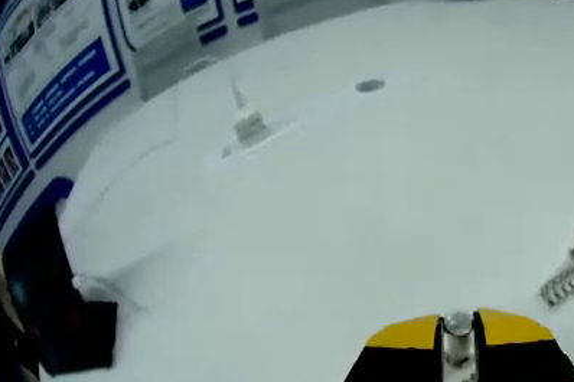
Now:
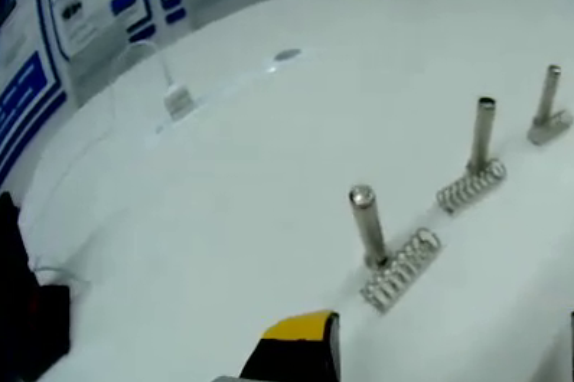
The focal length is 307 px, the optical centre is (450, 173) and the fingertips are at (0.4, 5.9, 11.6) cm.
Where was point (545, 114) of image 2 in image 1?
out of view
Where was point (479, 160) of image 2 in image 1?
out of view
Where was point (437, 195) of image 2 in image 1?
[541, 288]
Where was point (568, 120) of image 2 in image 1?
out of view
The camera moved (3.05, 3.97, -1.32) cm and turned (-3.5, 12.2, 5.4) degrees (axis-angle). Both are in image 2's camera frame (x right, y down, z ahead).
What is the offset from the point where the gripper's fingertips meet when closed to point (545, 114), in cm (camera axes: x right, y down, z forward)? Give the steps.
Match in image 1: out of view, so can't triangulate
Estimated depth ~ 26.2 cm
Right of the camera ~ 8.5 cm
Down from the camera ~ -5.2 cm
From the fingertips = (right, down, depth) - fingertips = (8.5, -5.2, 26.2) - (0.4, 5.9, 11.6) = (8.1, -11.1, 14.6) cm
If I closed now, would that point be between the fingertips? no
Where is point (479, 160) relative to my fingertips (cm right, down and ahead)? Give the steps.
Match in image 1: out of view, so can't triangulate
Estimated depth ~ 21.5 cm
Right of the camera = (x - centre x) * depth / focal length = (479 - 450) * 21.5 / 307 = 2.0 cm
Down from the camera = (y - centre y) * depth / focal length = (160 - 173) * 21.5 / 307 = -0.9 cm
From the fingertips = (right, down, depth) - fingertips = (2.0, -0.9, 21.5) - (0.4, 5.9, 11.6) = (1.6, -6.8, 9.9) cm
If I closed now, would that point be between the fingertips? no
